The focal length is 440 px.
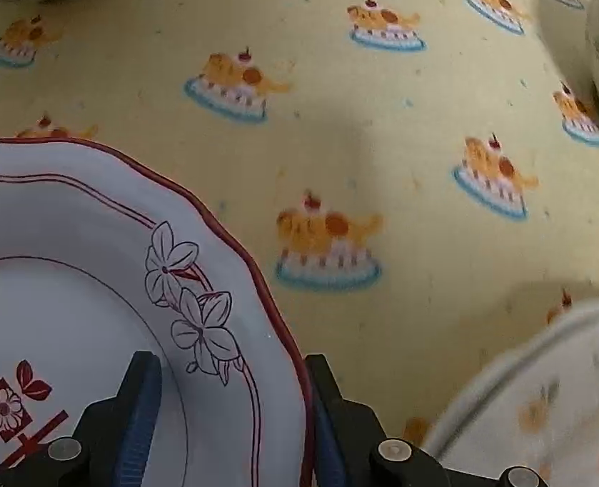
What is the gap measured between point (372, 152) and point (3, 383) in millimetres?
154

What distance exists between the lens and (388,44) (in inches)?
7.32

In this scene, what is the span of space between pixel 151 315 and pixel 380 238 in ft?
0.275

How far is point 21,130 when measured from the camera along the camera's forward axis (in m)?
0.153

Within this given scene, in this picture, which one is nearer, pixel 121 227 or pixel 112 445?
pixel 112 445

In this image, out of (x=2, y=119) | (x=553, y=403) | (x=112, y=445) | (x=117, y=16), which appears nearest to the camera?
(x=112, y=445)

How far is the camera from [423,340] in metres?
0.147

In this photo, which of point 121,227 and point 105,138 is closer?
point 121,227

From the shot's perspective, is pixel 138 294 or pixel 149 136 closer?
pixel 138 294

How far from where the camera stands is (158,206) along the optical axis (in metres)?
0.111

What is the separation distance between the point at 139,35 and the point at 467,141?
151 mm

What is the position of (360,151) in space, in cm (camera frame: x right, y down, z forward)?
(2.4, -3.5, 16.6)

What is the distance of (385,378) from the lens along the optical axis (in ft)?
0.465

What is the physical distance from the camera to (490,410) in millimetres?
103

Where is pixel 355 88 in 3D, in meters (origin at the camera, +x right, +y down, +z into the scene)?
(0.025, -0.064, 0.175)

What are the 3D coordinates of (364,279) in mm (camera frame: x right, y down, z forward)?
(23, 12, 151)

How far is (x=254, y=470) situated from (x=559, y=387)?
8.6 cm

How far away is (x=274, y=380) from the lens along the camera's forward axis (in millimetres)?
98

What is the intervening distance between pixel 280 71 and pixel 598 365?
0.160 m

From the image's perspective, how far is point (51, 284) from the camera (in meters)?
0.118

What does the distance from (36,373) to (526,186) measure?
0.653ft

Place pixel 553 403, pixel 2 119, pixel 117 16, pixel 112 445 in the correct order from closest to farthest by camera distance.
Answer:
pixel 112 445
pixel 553 403
pixel 2 119
pixel 117 16

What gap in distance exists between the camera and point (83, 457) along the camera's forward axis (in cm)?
6.6
